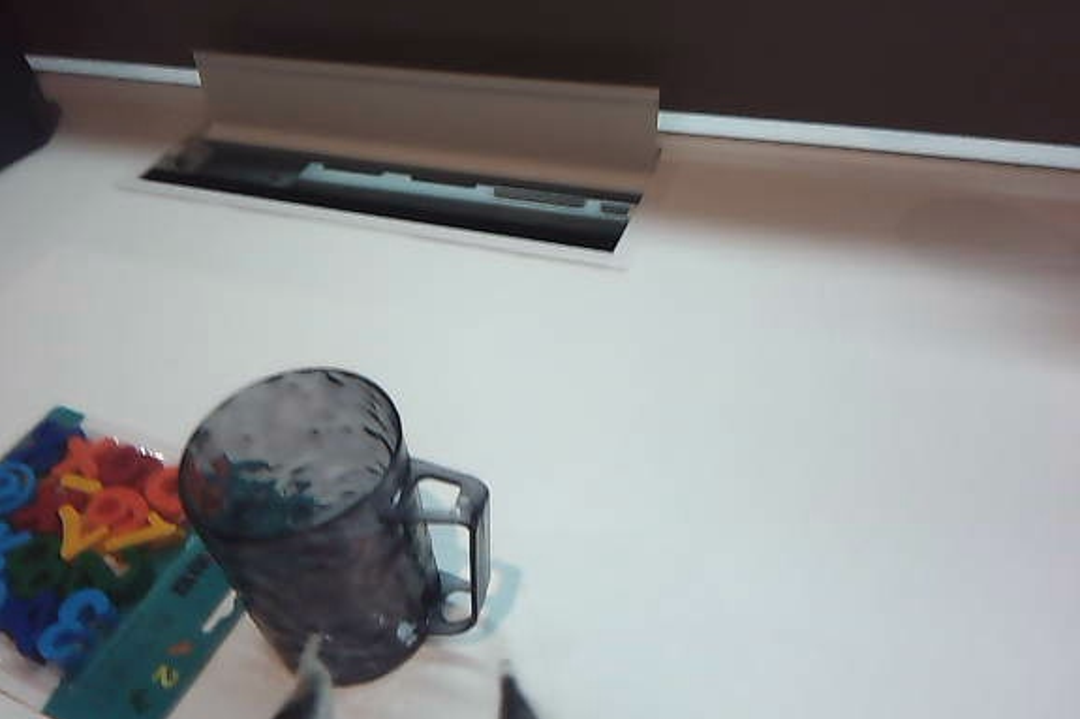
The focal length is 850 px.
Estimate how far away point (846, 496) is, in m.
0.364
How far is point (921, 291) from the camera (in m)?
0.451
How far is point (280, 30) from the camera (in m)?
0.656
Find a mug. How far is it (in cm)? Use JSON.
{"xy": [301, 475], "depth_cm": 34.2}
